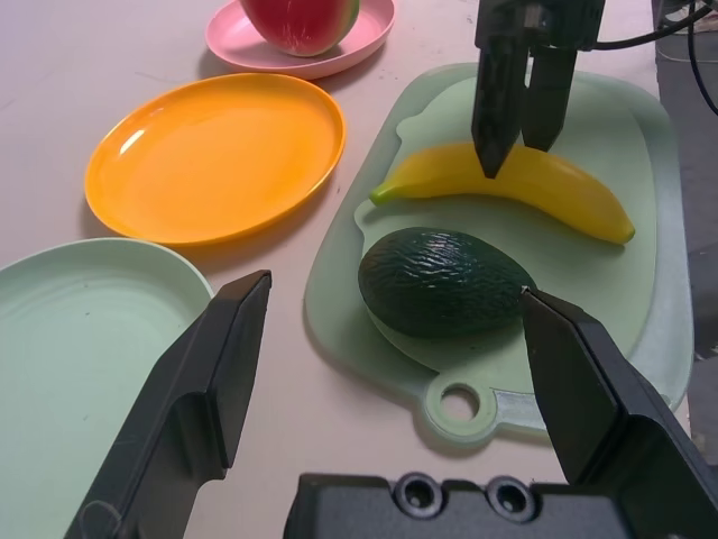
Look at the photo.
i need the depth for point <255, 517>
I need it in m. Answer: about 0.204 metres
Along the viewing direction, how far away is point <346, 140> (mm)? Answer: about 338 millimetres
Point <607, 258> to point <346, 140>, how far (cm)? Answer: about 19.8 centimetres
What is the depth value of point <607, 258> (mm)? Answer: about 262 millimetres
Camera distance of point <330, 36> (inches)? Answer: about 16.5 inches
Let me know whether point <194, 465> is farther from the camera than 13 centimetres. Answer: no
